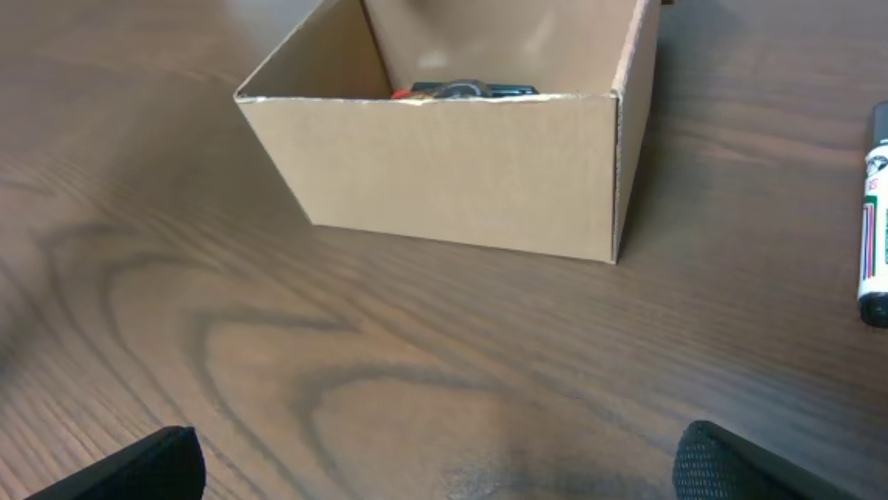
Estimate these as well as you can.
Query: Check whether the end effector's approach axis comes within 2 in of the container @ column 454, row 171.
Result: Yes
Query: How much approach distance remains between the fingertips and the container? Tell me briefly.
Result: Something like 6.7 in.
